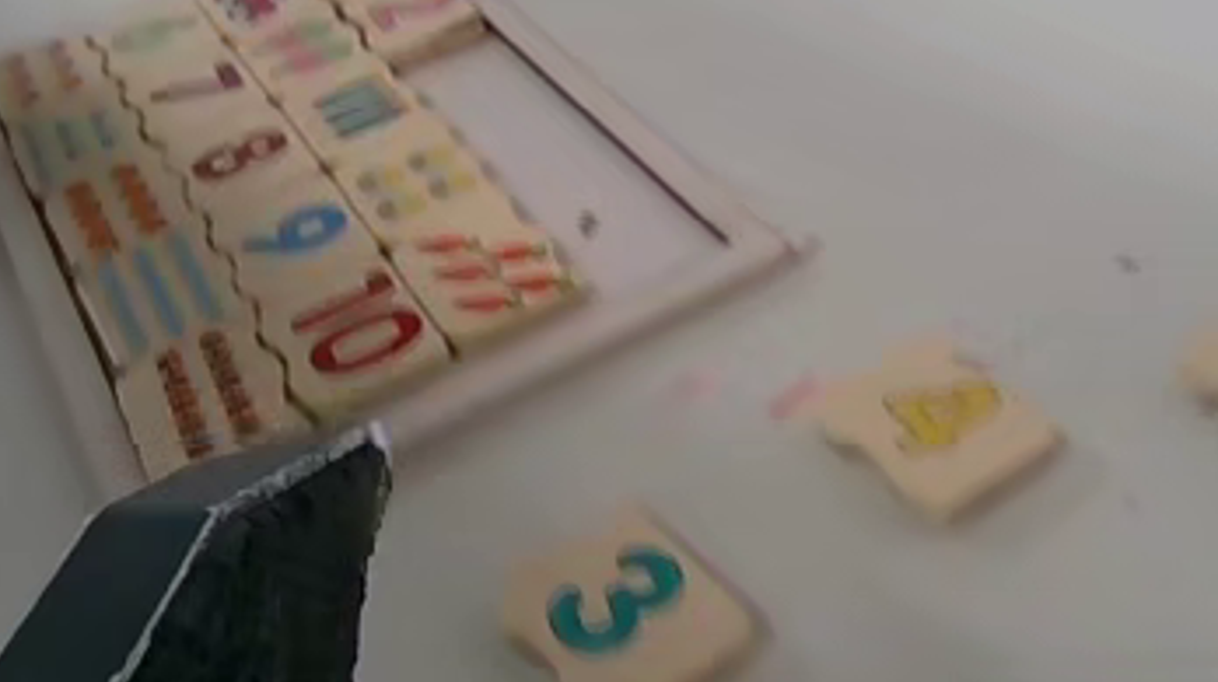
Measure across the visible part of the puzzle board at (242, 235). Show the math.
Actual span ≈ 13.0 cm
Opposite edges: (33, 311), (615, 100)
Apparent span = √((615 - 33)² + (311 - 100)²) = 619 px
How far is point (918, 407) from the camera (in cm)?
23.0
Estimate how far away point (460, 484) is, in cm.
23.3
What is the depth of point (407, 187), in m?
0.288
